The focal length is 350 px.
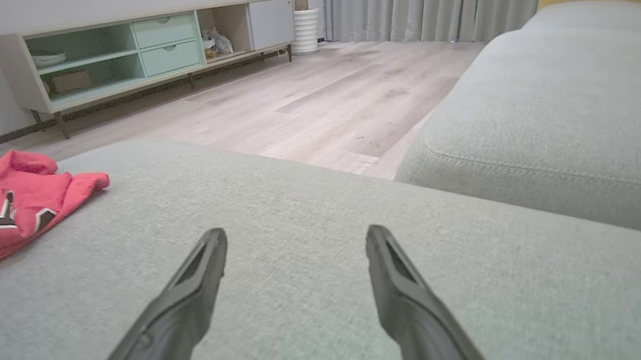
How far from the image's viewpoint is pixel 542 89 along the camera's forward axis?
1.890ft

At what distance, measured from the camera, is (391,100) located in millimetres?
1853

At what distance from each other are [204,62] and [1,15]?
1069mm

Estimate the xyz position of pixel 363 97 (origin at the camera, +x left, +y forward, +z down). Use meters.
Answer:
(-0.228, 1.937, -0.439)

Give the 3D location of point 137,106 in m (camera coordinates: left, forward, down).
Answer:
(1.180, 2.183, -0.478)

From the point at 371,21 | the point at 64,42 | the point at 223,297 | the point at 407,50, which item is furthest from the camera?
the point at 371,21

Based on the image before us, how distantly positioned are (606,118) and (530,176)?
141 mm

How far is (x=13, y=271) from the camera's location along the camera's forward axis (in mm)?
224

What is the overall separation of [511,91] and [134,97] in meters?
2.41

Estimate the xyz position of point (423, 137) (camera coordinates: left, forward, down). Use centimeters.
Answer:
(-15.2, 53.7, -6.2)

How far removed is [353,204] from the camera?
11.17 inches

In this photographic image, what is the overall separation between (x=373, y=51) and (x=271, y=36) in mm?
953

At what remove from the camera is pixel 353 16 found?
376.3 cm

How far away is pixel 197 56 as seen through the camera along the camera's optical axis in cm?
225.8

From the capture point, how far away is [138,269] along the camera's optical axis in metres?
0.22

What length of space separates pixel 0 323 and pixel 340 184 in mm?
263

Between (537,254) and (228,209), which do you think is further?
(228,209)

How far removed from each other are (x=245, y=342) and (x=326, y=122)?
1.50m

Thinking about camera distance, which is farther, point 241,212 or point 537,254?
point 241,212

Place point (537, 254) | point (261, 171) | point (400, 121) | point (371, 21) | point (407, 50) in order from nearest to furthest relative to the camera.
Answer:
point (537, 254) → point (261, 171) → point (400, 121) → point (407, 50) → point (371, 21)

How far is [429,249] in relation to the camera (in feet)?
0.74

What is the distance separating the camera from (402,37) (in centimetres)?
360.3

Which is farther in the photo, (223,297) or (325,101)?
(325,101)
